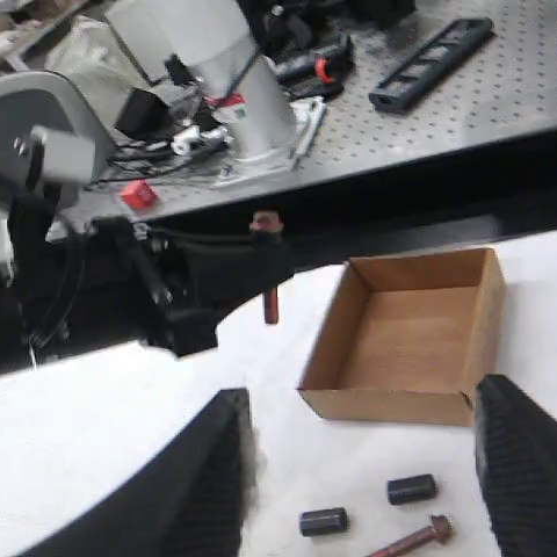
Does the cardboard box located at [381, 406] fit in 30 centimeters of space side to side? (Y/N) Y
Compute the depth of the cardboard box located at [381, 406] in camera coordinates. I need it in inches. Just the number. 18.8
